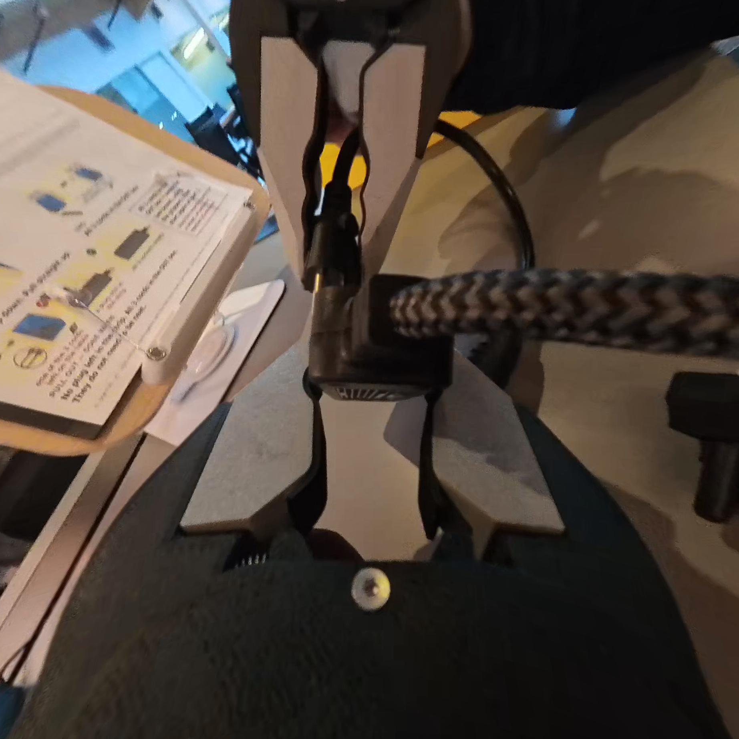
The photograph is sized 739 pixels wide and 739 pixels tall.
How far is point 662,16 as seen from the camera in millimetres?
198

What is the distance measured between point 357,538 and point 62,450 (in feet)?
0.642

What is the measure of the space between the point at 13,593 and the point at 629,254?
0.687 metres

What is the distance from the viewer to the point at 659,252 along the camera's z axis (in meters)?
0.158

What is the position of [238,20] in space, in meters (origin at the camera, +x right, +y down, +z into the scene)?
(-0.054, -0.144, 0.131)

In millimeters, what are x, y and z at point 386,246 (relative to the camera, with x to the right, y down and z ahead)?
(8, -60, 155)

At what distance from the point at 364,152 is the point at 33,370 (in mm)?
253

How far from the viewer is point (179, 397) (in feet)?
1.314

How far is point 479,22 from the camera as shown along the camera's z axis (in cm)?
19.6

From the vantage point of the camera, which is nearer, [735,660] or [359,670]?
[359,670]

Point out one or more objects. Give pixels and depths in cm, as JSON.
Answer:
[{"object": "black power strip", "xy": [381, 345], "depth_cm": 6.6}, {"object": "black block", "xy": [718, 437], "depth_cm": 9.0}, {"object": "instruction sheet", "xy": [94, 250], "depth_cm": 26.9}]

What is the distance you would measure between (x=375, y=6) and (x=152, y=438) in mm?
441

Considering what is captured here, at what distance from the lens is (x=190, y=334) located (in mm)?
266

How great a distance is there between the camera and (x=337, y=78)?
153 mm

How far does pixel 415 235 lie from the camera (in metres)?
0.296

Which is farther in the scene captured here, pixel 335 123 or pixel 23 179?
pixel 23 179

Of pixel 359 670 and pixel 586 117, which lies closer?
pixel 359 670

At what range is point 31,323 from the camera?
23.0 centimetres
